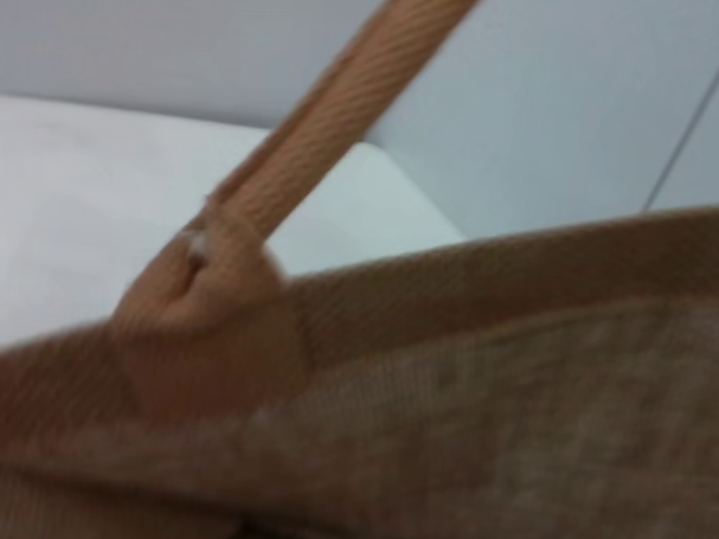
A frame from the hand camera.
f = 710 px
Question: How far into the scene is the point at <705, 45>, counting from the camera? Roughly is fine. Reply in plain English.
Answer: 17 inches or so.

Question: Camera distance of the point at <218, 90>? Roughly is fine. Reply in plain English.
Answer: Roughly 28 inches.

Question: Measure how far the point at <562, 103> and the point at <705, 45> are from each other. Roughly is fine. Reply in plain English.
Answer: Straight line: 5 inches.

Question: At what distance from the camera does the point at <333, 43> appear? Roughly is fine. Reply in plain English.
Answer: About 28 inches.

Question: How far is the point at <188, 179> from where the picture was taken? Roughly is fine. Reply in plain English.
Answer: Around 23 inches.

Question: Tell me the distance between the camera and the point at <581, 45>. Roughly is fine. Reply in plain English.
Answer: That's 20 inches.

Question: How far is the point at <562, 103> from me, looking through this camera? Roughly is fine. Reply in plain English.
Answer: Estimated at 21 inches.

